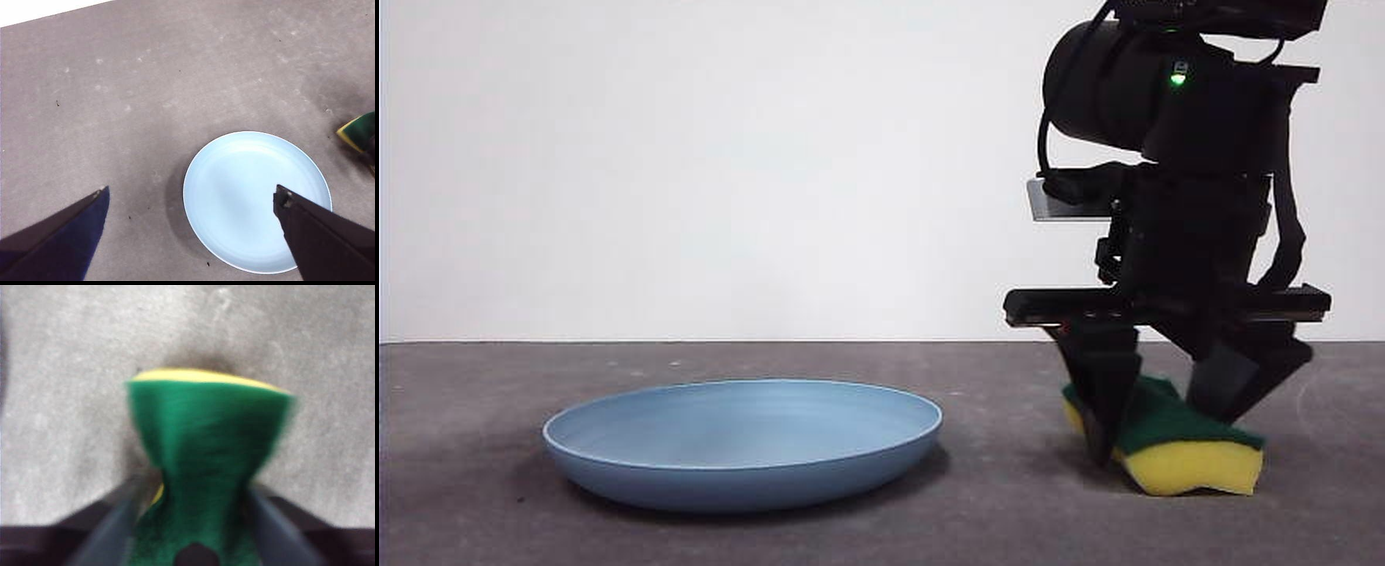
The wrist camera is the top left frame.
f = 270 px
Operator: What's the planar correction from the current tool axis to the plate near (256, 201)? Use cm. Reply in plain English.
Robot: Slide 9.3 centimetres to the right and 14.4 centimetres down.
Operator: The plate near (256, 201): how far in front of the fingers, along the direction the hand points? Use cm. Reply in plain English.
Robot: Something like 21.4 centimetres.
